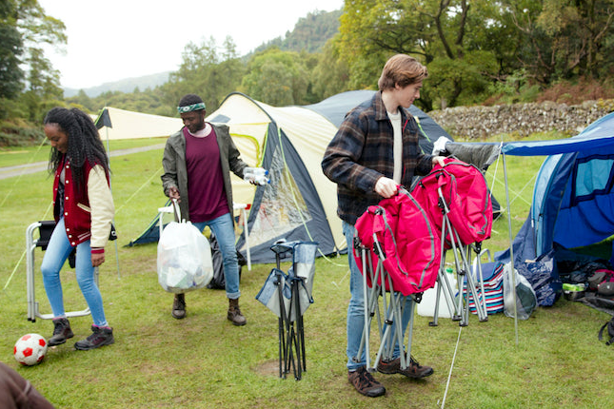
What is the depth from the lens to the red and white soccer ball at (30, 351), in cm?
333.4
